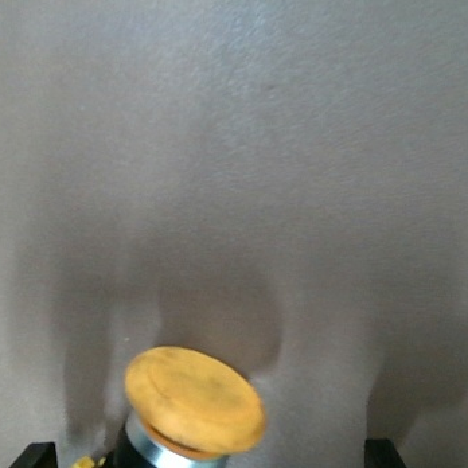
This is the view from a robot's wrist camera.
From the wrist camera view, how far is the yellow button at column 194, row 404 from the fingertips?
Approximately 0.047 m.
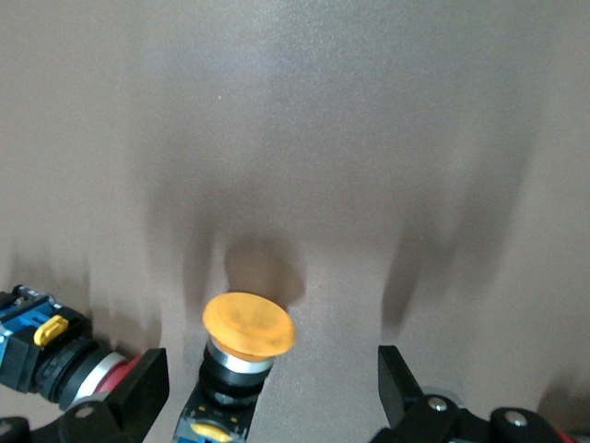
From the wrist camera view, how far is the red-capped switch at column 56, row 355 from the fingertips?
Approximately 0.092 m.
